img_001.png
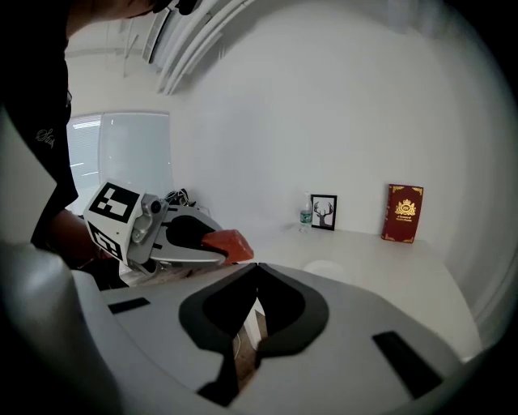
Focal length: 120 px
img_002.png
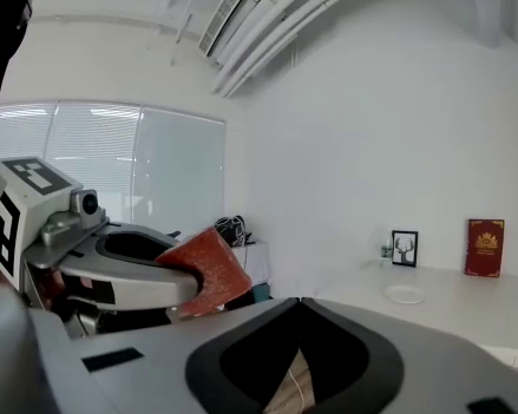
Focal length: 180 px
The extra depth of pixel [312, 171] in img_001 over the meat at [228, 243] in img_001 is 52.8 centimeters.
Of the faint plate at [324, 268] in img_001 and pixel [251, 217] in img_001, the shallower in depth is the faint plate at [324, 268] in img_001.
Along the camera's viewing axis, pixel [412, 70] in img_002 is 65.4 centimeters out.
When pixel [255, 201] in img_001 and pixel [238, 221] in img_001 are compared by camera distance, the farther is pixel [238, 221] in img_001.
